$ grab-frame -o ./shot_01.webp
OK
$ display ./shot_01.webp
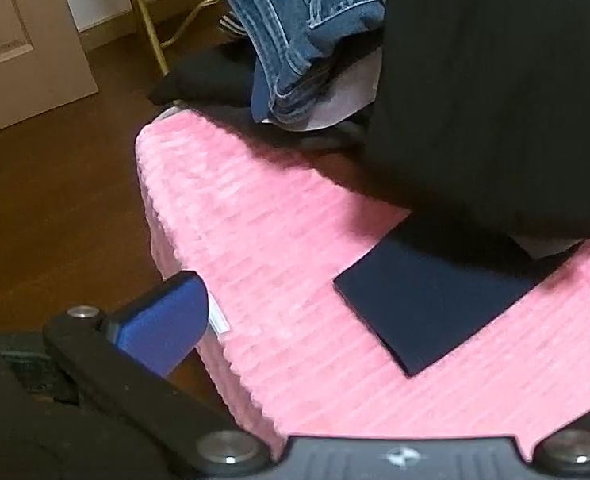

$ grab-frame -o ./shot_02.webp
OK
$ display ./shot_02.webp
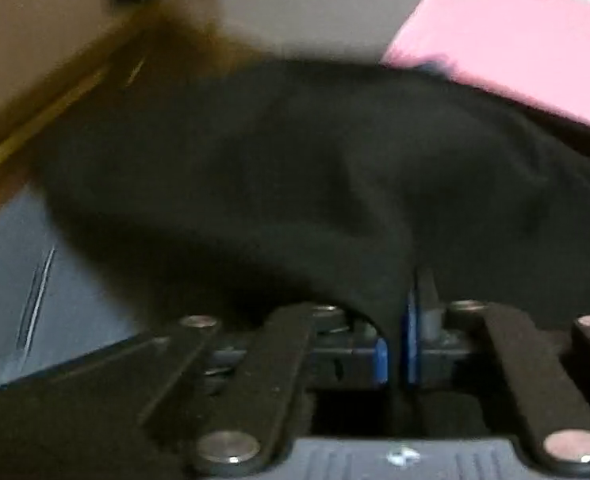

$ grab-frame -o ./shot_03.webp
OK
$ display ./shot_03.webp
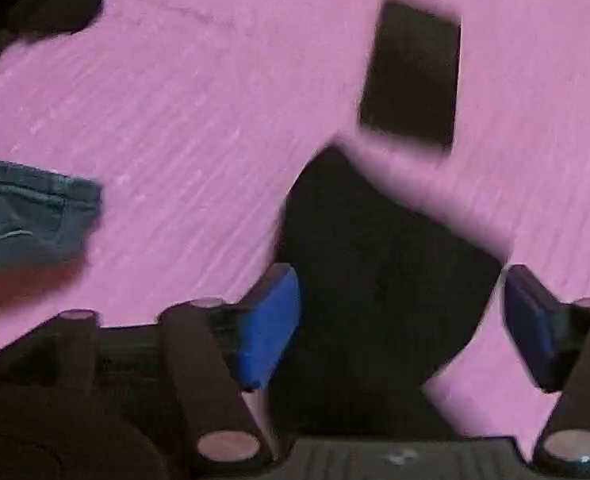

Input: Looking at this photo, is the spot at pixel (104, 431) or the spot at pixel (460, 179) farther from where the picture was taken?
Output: The spot at pixel (460, 179)
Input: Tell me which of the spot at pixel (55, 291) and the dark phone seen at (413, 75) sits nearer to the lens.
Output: The spot at pixel (55, 291)
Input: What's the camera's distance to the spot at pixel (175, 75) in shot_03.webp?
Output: Roughly 39.9 centimetres
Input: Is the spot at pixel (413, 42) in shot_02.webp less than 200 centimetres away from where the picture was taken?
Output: Yes
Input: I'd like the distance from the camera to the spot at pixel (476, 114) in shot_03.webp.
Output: Roughly 43.9 centimetres
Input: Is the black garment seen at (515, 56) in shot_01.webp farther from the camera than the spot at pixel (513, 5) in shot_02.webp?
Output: No
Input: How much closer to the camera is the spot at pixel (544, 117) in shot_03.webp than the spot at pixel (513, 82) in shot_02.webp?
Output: 35.5 centimetres
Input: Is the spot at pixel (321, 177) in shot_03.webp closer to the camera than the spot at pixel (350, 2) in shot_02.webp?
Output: Yes
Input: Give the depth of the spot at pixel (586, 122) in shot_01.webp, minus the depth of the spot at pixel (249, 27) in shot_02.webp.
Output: -106.3 centimetres
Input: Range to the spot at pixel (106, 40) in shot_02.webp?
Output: Roughly 150.7 centimetres
